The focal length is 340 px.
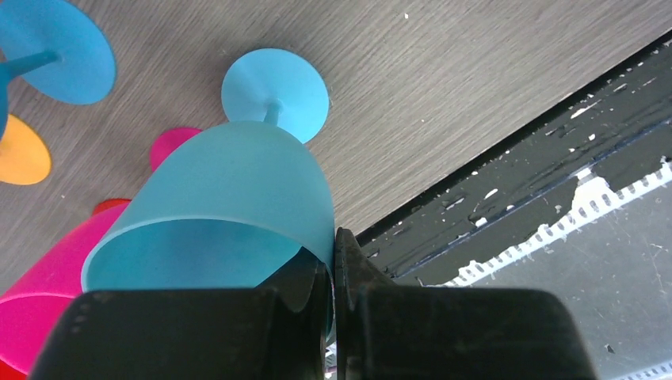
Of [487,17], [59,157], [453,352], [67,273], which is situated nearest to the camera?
[453,352]

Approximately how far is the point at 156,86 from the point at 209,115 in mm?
42

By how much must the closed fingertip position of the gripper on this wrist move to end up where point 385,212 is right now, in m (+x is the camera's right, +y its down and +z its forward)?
(0.050, 0.002, 0.172)

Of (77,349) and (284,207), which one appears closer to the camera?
(77,349)

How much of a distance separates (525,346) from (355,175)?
268 millimetres

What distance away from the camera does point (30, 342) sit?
17.1 centimetres

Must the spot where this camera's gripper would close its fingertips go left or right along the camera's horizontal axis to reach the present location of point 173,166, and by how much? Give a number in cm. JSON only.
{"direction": "left", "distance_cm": 5.1}

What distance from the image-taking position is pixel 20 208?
317 mm

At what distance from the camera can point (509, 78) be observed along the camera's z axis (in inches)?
9.80

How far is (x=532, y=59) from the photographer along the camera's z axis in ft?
0.792

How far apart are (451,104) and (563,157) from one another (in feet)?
0.379

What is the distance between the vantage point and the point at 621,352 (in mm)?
466

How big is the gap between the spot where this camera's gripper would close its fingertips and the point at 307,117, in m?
0.120

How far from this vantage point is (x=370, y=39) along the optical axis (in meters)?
0.233

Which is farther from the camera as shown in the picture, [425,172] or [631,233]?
[631,233]

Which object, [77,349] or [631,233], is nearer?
[77,349]

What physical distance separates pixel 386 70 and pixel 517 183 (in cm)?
15.9

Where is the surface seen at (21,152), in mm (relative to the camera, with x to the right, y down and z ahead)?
(-259, -32, 279)

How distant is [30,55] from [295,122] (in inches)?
6.74

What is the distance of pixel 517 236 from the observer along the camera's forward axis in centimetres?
33.6

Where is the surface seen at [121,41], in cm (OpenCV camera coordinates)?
(-14.7, -10.3, 23.3)

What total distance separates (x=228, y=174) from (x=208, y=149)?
1.8 centimetres

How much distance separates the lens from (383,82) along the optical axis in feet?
0.822

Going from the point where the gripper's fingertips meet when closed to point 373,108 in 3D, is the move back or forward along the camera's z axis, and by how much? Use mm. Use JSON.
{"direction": "forward", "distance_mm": 113}

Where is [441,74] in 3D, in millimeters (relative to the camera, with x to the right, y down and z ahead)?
(76, -84, 247)

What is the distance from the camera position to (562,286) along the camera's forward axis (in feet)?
1.254

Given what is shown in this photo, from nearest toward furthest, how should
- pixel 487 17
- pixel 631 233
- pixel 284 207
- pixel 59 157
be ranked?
pixel 284 207 → pixel 487 17 → pixel 59 157 → pixel 631 233
